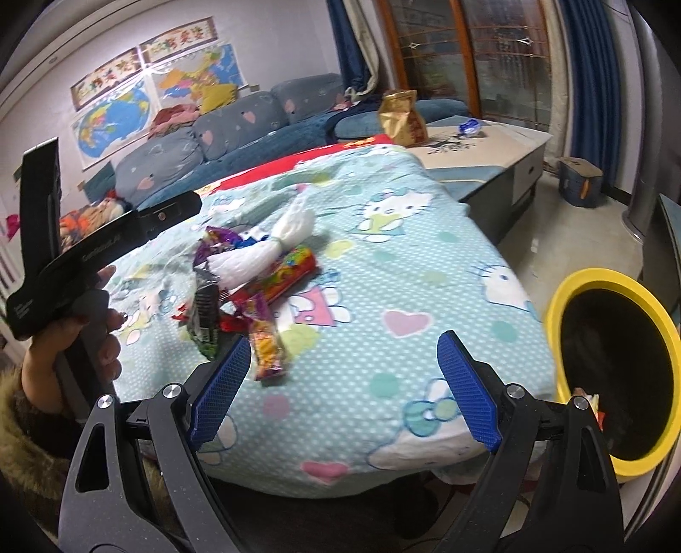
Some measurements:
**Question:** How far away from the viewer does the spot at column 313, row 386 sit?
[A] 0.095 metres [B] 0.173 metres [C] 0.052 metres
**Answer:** B

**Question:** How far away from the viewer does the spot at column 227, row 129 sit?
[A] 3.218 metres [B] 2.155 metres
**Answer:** B

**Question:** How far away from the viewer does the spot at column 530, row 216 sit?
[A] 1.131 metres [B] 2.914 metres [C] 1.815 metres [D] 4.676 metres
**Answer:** A

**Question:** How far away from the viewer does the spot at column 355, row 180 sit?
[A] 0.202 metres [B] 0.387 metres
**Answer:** B

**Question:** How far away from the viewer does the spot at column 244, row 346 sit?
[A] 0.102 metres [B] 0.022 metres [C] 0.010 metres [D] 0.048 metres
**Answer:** A

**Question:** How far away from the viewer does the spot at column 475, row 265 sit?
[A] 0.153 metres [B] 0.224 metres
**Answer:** B

